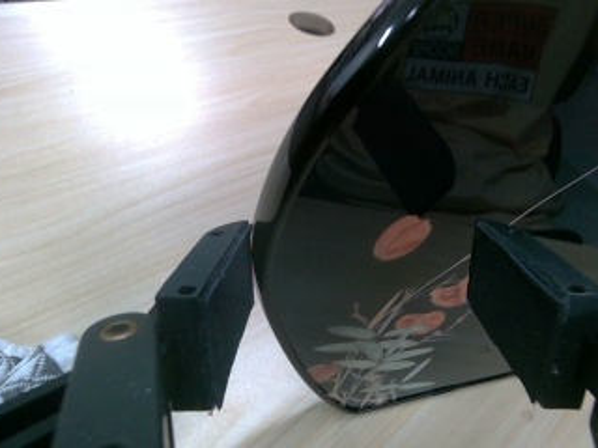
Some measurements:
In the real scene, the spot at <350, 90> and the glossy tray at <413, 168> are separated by 0.026 meters, point to point.
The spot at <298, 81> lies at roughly 0.347 meters from the camera.
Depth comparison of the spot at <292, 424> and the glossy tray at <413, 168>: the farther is the spot at <292, 424>.
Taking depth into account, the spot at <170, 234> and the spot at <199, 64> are 0.172 meters apart.
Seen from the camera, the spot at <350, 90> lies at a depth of 0.072 meters.
